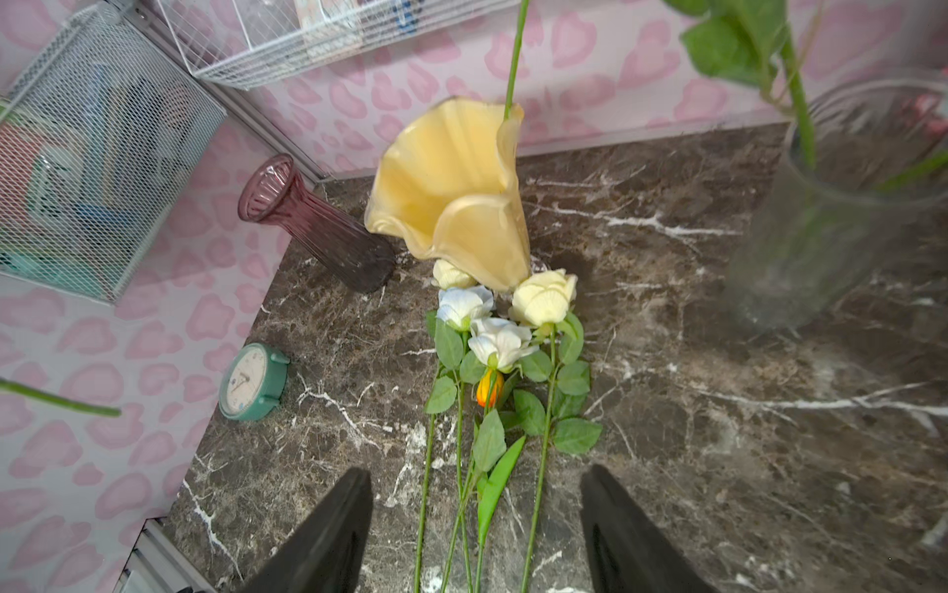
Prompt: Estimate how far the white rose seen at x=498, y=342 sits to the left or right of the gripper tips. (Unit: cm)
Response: 2.9 cm right

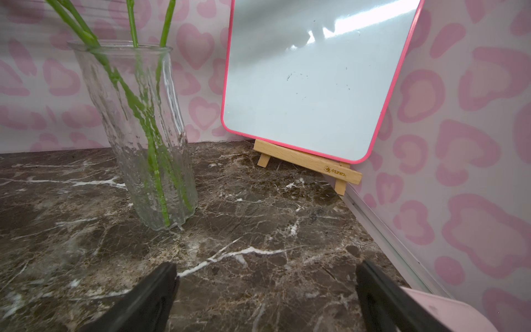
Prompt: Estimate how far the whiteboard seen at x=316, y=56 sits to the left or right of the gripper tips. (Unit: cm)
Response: 8.2 cm right

